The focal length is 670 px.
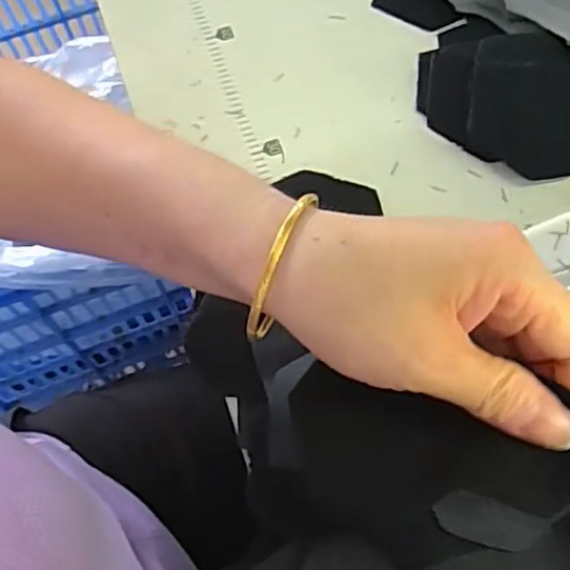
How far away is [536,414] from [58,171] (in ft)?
0.662

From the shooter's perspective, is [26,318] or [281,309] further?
[26,318]

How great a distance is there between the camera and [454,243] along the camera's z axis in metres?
0.209

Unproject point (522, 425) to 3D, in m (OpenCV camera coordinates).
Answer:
(0.079, 0.047, 0.219)

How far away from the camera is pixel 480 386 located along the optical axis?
21.4cm

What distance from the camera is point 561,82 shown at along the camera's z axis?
0.401 metres

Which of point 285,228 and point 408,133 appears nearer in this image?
point 285,228

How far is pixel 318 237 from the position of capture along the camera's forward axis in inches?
8.54

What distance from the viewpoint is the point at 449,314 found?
0.210m

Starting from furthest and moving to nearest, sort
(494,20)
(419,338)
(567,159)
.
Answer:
(494,20), (567,159), (419,338)

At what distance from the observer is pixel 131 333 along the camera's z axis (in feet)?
2.521

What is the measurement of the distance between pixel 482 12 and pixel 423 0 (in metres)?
0.041

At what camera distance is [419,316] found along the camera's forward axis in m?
0.207

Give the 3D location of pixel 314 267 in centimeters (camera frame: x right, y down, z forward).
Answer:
(1.0, -0.5, 21.4)

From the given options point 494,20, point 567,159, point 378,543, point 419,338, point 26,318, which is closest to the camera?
point 419,338

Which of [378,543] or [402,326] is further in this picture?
[378,543]

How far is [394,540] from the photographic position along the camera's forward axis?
29.4cm

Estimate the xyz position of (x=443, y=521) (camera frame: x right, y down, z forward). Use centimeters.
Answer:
(6.9, 10.3, 28.9)

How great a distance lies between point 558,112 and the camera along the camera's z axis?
39.6cm

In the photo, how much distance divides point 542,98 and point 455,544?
26.3 centimetres

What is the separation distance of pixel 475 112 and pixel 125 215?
0.787 feet

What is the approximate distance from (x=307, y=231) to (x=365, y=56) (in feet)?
0.864
